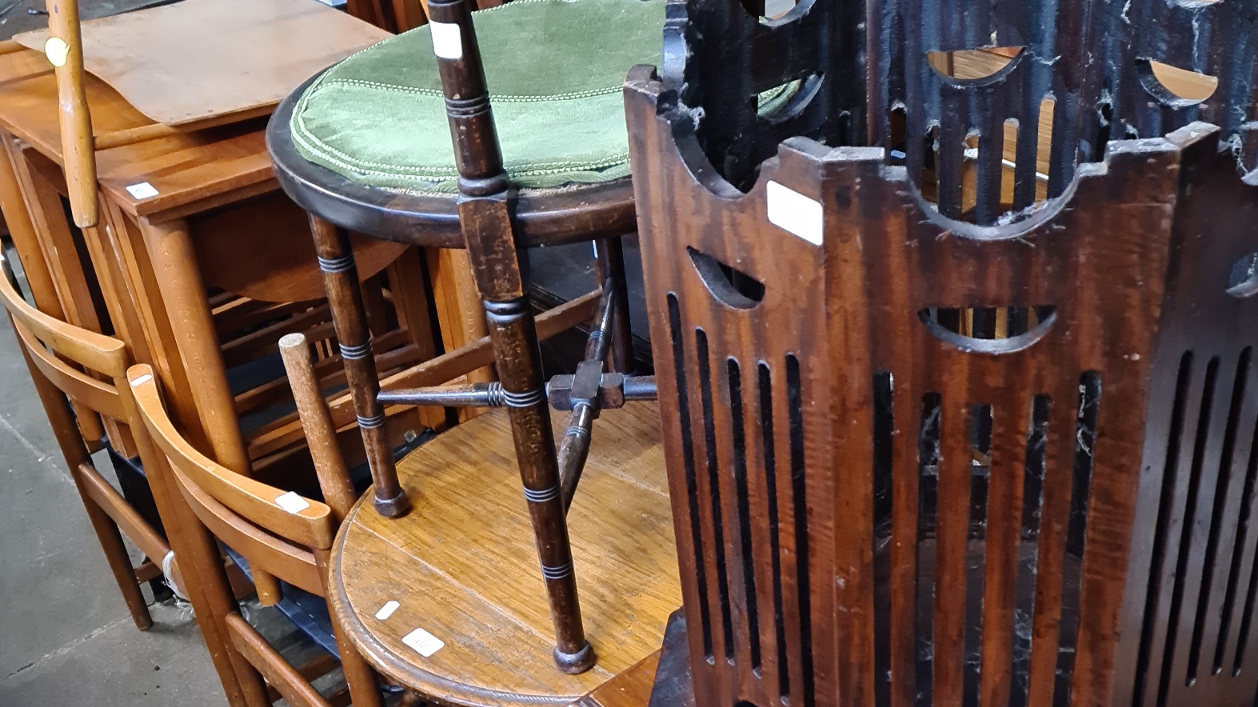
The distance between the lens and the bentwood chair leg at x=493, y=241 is 1.48 metres.
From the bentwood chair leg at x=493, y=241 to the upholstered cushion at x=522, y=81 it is 0.29 metres.
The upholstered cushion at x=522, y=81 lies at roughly 1.71 metres from the camera.
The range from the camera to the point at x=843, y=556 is 1.22 metres.
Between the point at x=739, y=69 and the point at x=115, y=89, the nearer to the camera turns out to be the point at x=739, y=69.
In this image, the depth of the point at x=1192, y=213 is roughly 1.07 metres.
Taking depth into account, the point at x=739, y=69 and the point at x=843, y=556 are 0.34 metres apart.
